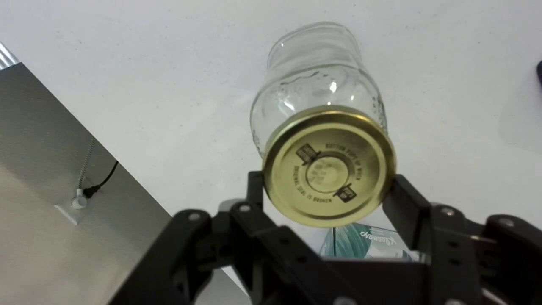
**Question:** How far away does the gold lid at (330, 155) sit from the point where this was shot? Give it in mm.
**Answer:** 149 mm

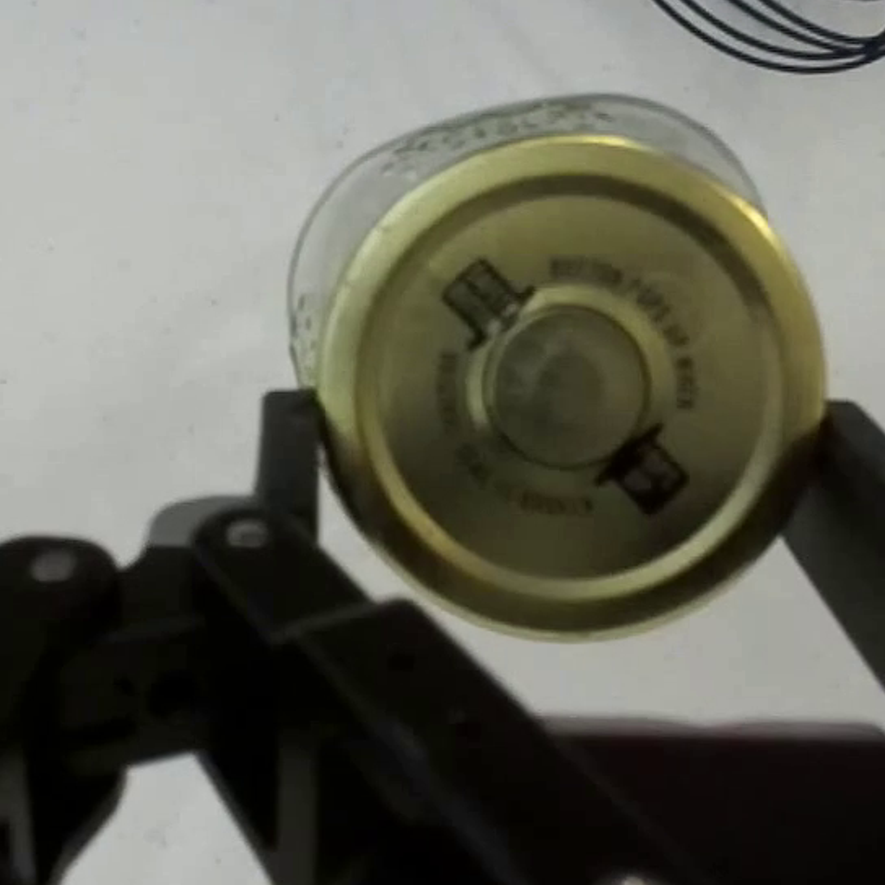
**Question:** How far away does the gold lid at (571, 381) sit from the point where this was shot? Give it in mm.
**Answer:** 148 mm

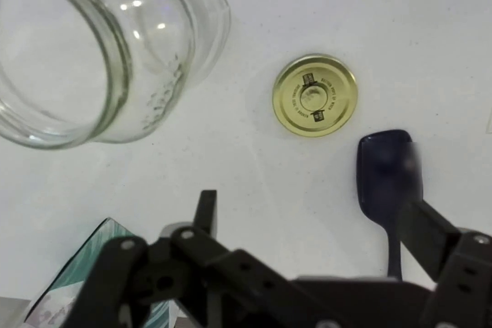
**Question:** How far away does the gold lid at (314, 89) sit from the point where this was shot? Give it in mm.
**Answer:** 261 mm

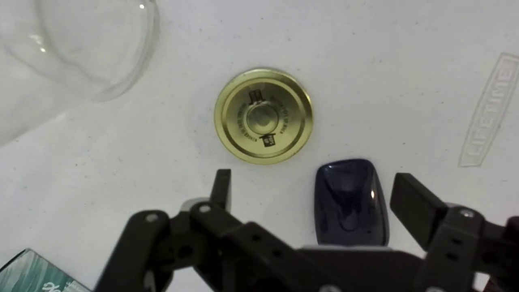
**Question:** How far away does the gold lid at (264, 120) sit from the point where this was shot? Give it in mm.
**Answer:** 197 mm

